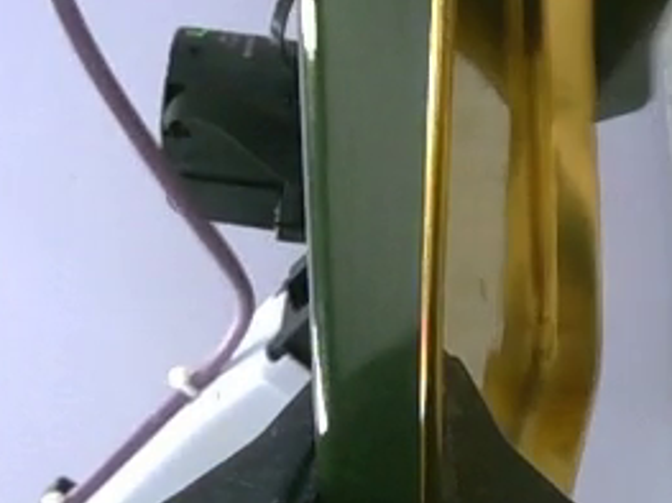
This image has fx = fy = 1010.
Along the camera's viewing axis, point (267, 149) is 0.369 m out.
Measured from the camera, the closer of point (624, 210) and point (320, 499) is point (320, 499).
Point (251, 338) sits 0.445 m from the camera.
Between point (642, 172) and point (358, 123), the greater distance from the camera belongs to point (642, 172).
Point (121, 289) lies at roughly 0.803 m from the camera.
